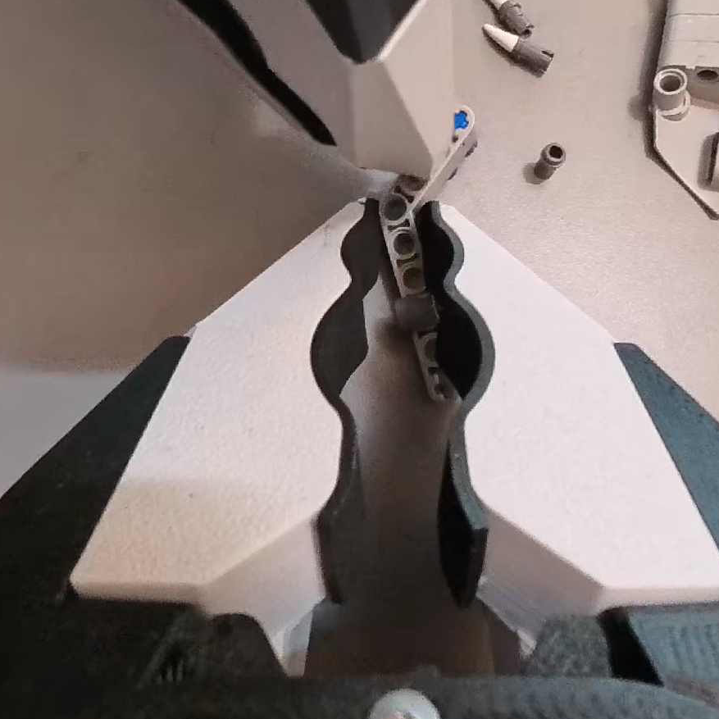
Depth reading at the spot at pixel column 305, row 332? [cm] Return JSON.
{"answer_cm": 9.6}
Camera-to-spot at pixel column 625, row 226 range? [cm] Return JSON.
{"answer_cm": 15.2}
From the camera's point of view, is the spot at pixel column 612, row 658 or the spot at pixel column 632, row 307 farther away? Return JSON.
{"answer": "spot at pixel column 632, row 307"}
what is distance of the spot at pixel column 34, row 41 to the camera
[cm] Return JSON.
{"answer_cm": 15.7}
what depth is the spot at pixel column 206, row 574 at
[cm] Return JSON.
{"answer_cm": 6.9}
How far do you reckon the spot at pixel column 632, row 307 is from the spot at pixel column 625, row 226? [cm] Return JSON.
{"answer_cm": 2.0}
